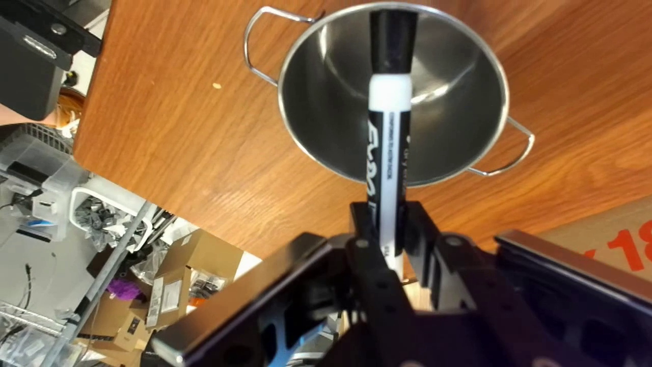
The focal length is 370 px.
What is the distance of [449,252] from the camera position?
0.119 m

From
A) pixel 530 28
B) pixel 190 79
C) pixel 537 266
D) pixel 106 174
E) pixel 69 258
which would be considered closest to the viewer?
pixel 537 266

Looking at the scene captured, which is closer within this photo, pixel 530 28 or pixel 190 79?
pixel 530 28

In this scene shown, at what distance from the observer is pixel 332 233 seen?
14.40 inches

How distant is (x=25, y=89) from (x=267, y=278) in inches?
14.03

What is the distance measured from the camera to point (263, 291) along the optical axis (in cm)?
10.1

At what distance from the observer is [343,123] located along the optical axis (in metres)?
0.226

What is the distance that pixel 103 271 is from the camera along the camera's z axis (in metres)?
1.265

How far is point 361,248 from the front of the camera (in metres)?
0.119

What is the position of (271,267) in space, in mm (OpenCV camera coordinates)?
(-17, 25, 114)

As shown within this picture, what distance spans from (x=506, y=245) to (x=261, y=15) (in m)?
0.182

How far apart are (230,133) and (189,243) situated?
5.058ft

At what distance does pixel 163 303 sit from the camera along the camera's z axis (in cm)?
158.7

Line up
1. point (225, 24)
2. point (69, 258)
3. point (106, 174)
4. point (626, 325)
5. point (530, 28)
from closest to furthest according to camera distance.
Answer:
point (626, 325) < point (530, 28) < point (225, 24) < point (106, 174) < point (69, 258)

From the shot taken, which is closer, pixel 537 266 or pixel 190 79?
pixel 537 266

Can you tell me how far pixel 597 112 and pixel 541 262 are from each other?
5.99 inches

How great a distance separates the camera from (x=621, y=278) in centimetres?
10.0

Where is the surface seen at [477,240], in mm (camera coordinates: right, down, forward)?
(132, 49, 326)

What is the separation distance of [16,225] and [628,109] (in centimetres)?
189.6

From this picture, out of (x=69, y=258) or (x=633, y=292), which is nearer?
(x=633, y=292)

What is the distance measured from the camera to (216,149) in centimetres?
30.9

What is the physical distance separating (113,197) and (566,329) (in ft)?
5.238

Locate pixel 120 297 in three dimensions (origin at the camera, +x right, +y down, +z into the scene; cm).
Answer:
(-111.5, 61.3, 202.9)
